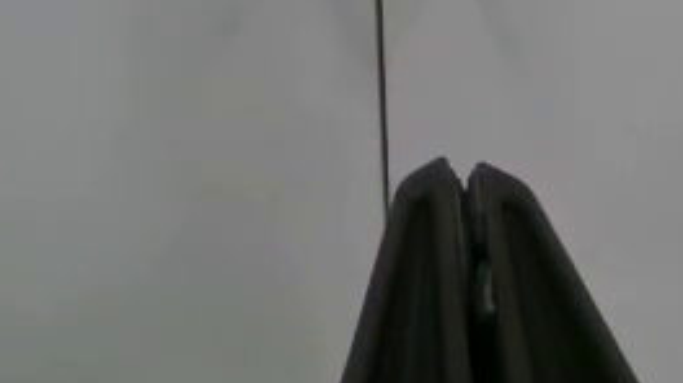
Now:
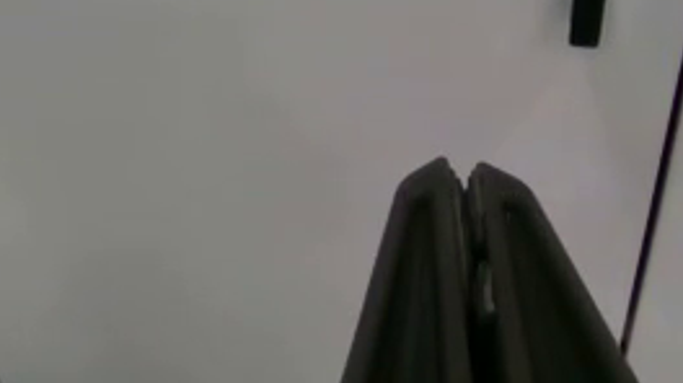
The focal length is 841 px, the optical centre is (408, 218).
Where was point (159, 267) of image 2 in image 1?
[15, 143]
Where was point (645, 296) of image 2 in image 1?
[388, 149]
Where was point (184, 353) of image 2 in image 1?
[47, 224]
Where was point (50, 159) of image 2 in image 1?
out of view
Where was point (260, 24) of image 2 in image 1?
out of view
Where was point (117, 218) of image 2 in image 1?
out of view
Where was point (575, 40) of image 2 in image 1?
out of view
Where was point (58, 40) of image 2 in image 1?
out of view
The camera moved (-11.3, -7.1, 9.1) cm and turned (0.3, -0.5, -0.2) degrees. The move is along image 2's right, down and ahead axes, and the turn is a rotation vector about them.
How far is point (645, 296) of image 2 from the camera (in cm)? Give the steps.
In image 1: (388, 149)
Lens distortion: small
With the camera's turn undone = (388, 149) rotated by (-0.3, 0.5, 0.2) degrees = (396, 153)
Disparity in x = 396 - 645 = -249 px
Pixels from centre = 396 - 408 = -12 px
Depth = (focal length · move right - pixels from centre · move ahead) / disparity = (841 · (-11.3) - (-12) · 9.1) / (-249) = (-9503.3 - (-109.2)) / (-249) = -9394.1 / (-249) = 37.7 cm
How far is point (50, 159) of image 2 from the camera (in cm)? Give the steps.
In image 1: out of view, so can't triangulate
Estimated depth ≈ 40.0 cm
